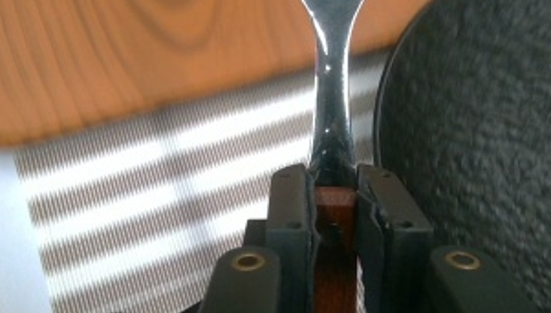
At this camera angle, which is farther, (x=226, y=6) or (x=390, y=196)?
(x=226, y=6)

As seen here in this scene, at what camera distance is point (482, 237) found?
18.0 cm

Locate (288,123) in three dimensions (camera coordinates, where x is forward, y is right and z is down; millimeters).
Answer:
(200, 7, -16)

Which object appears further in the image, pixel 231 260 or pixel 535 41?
pixel 535 41

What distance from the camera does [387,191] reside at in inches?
3.47

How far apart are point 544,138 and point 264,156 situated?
0.144 m

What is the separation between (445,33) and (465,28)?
0.013 metres

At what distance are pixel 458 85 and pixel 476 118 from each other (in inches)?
0.74

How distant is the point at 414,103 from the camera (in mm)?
187

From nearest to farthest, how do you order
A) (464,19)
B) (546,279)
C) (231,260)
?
(231,260)
(546,279)
(464,19)

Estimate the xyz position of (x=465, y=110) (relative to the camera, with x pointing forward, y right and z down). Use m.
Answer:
(0.194, 0.095, -0.023)

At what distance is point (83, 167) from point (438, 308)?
0.171 m

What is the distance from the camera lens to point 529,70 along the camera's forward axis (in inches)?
8.01

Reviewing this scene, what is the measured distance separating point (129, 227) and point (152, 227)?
0.011m

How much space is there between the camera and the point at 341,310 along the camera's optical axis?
9.0cm

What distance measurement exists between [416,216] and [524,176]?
5.86 inches

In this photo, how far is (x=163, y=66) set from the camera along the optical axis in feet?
0.656

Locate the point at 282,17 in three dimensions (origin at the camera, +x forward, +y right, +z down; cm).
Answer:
(21.1, 0.4, -7.3)

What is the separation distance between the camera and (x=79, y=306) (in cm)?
17.5

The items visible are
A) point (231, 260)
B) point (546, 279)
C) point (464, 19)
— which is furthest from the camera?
point (464, 19)

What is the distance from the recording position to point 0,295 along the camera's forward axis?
17.4cm

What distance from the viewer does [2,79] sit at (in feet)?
0.634

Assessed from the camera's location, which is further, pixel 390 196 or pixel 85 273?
pixel 85 273
